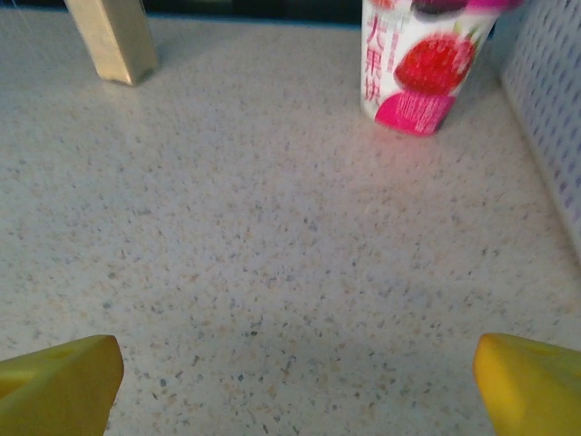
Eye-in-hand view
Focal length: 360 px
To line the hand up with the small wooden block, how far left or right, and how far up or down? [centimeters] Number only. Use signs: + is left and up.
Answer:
[15, 8]
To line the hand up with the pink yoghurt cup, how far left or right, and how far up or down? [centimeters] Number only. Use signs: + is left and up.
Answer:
[-8, 6]
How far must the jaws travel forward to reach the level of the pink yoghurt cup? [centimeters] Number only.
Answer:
17
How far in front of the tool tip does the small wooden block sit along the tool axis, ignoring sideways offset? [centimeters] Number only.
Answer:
26
